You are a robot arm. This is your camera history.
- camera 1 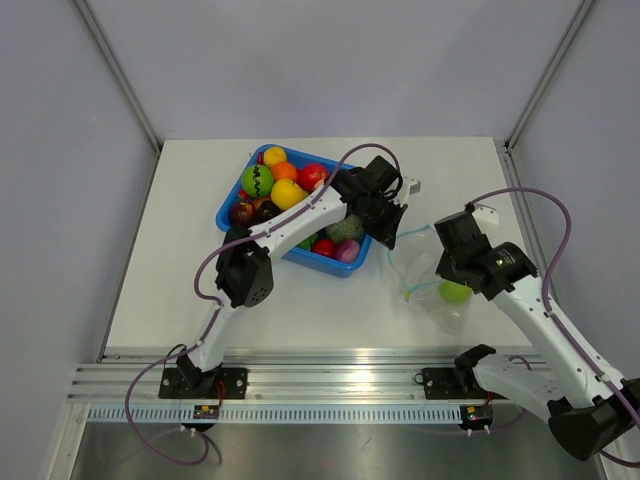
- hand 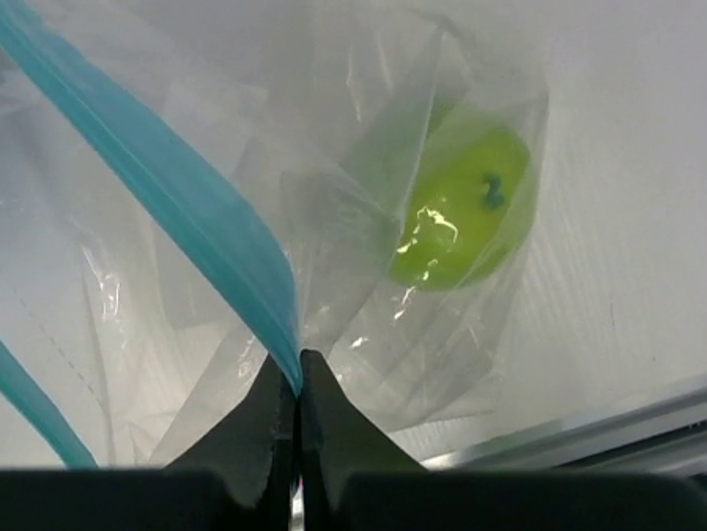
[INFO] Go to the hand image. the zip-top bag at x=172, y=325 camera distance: 314 mm
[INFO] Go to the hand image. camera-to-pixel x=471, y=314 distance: 317 mm
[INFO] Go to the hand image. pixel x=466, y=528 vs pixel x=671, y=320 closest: Pixel x=466, y=528
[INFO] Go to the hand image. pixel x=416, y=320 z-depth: 308 mm
